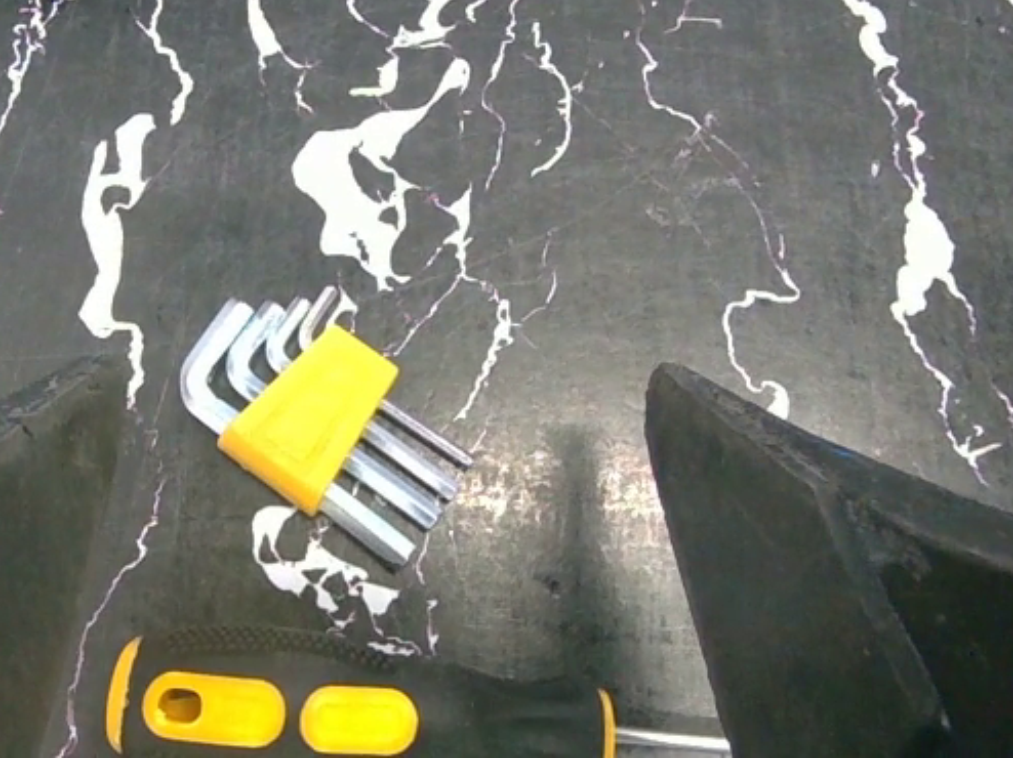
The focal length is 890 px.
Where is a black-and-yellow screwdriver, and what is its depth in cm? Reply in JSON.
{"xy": [222, 691], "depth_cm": 13.9}
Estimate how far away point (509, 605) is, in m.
0.167
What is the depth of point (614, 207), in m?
0.195
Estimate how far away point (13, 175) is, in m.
0.196
